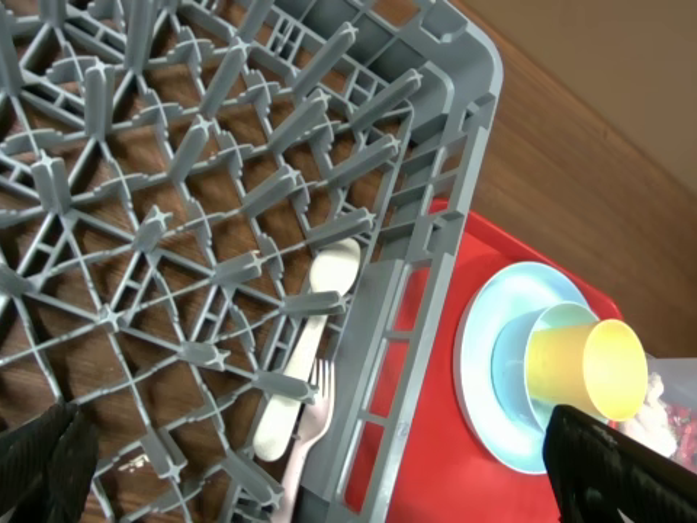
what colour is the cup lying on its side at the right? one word yellow
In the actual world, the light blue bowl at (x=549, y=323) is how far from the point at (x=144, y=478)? 0.327 m
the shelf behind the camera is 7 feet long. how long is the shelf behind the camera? the shelf behind the camera is 7 feet long.
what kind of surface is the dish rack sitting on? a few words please a brown wooden surface
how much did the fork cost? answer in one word unknown
